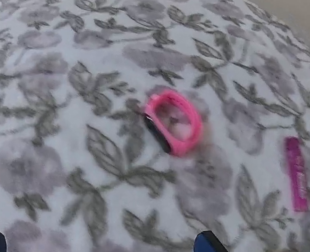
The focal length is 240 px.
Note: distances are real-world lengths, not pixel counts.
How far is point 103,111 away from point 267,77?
220mm

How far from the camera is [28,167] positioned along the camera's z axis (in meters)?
0.192

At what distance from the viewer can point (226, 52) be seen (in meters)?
0.301

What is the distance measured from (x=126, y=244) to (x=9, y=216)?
0.353 feet

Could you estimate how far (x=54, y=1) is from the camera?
344 mm

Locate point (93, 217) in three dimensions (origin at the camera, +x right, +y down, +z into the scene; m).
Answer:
(-0.049, 0.076, 0.178)

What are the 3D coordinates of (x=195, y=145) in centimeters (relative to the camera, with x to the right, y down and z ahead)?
(4.0, 1.7, 22.4)

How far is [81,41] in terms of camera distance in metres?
0.285

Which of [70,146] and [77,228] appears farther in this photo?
[70,146]

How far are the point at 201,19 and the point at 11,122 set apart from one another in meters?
0.303

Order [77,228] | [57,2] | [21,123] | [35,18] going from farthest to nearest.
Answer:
[57,2] > [35,18] > [21,123] > [77,228]

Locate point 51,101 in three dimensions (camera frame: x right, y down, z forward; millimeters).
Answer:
(-108, -28, 231)

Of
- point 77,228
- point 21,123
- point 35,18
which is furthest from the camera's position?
point 35,18

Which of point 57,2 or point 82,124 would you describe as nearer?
point 82,124

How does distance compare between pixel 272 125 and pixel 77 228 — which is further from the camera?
pixel 272 125

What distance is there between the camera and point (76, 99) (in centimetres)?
23.6

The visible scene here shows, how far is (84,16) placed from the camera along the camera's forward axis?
31.8 centimetres

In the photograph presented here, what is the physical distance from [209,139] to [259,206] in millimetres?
82

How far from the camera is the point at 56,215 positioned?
0.174m

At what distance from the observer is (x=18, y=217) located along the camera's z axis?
6.61 inches

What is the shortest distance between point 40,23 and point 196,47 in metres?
0.230

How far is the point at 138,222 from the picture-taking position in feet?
0.596
